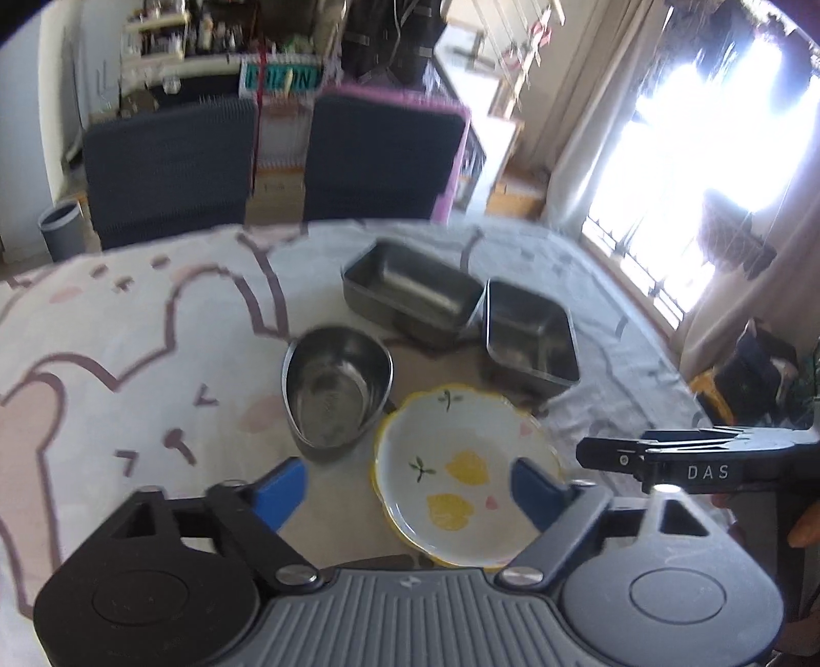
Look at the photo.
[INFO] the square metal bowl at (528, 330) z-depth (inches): 17.9
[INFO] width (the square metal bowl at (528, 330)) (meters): 0.104
